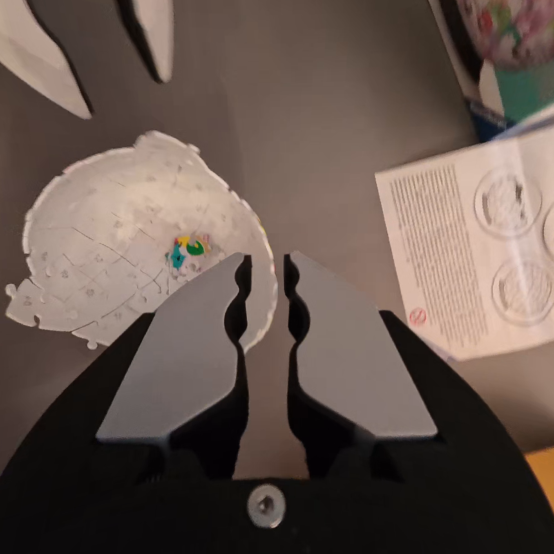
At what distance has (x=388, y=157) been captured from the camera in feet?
0.806

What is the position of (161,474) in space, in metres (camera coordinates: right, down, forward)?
(-0.022, 0.038, 0.062)

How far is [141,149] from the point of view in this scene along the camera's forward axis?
0.163m

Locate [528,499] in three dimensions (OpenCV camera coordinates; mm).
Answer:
(41, 37, 55)

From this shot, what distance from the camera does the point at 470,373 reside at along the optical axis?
0.253 metres

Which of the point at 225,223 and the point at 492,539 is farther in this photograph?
the point at 225,223

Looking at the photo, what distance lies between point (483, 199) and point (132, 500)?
273mm

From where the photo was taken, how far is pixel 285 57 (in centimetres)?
24.2

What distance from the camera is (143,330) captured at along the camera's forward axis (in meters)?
0.089

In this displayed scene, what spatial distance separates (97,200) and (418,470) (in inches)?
7.52

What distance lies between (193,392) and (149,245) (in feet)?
0.550

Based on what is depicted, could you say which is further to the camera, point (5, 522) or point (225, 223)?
point (225, 223)

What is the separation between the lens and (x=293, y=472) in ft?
0.850

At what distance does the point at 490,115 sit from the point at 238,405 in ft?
0.832

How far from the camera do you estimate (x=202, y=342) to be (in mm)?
85

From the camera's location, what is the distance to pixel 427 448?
0.205 feet

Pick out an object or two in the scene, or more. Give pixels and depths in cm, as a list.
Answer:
- shell (117, 236): 20.0 cm
